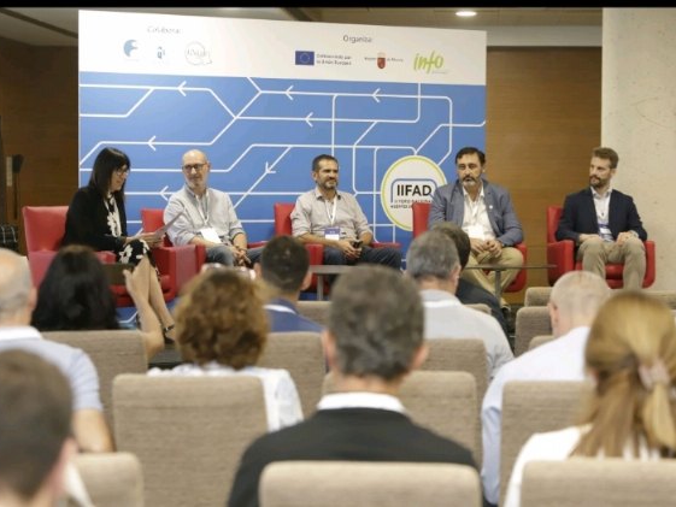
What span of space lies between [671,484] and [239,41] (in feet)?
27.0

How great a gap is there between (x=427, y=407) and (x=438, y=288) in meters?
1.70

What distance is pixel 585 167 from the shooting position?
1427 centimetres

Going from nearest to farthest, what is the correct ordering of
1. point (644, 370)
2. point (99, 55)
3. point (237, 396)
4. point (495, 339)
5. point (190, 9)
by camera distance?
point (644, 370)
point (237, 396)
point (495, 339)
point (99, 55)
point (190, 9)

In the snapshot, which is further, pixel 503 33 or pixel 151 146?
pixel 503 33

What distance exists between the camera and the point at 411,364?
232cm

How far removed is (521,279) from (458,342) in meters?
5.95

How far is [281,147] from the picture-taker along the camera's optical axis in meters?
9.95

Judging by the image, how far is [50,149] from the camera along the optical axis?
15.6 m

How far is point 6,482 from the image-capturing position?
129 centimetres

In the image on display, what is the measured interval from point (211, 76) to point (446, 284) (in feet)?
18.0

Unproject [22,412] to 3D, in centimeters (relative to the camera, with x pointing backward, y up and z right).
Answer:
(-127, -17, -34)

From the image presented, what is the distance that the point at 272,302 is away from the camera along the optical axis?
4526 mm

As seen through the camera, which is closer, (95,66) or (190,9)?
(95,66)

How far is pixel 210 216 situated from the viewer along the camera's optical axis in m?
9.24

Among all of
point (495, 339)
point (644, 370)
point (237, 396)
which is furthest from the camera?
point (495, 339)

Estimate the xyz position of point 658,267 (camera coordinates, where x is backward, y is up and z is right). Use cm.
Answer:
(-959, -12, 264)

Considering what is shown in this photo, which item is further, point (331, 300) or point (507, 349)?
point (507, 349)

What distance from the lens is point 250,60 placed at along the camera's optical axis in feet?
32.2

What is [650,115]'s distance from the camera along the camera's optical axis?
9.45 metres

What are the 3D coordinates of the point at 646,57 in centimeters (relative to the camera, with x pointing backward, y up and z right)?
(-947, 160, 251)

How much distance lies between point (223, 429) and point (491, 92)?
11.6 m

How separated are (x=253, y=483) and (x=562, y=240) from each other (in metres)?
7.63
